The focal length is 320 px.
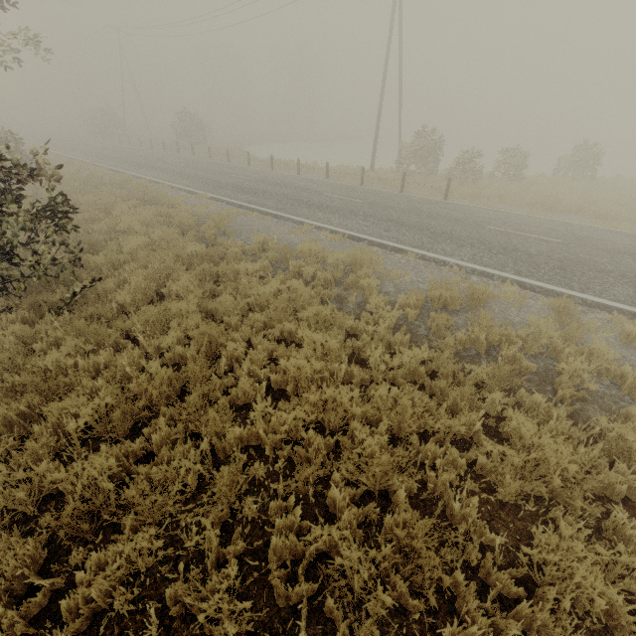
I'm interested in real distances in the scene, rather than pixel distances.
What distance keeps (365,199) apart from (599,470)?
511 inches

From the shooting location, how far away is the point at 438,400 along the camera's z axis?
4812 millimetres

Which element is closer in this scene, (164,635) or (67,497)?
(164,635)

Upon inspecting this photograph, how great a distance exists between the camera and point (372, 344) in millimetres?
5223

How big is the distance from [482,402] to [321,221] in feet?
28.3

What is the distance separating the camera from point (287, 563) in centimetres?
279

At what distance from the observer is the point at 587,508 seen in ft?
10.5

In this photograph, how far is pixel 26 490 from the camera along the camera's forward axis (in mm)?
3275

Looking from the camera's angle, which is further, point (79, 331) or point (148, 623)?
point (79, 331)

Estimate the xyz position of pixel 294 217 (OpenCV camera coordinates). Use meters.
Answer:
(-0.88, -3.81, 12.02)

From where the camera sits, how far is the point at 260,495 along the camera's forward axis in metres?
3.41

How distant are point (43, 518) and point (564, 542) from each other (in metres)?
4.99

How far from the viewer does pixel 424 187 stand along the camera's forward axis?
17.8 m

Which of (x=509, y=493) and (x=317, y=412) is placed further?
(x=317, y=412)

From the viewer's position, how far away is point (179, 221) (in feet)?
35.6

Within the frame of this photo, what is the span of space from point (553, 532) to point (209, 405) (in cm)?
406

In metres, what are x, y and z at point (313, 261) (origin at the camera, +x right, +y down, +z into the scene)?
(-0.12, -1.50, 8.47)

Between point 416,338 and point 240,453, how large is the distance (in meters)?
3.74

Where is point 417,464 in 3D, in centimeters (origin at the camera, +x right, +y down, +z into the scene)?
(116, 171, 371)

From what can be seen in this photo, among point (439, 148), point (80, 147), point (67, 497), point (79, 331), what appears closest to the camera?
point (67, 497)

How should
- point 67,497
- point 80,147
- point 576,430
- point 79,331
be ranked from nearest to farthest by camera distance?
1. point 67,497
2. point 576,430
3. point 79,331
4. point 80,147

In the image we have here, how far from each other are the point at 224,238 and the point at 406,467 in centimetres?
839

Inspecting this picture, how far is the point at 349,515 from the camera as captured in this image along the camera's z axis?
3.05 m
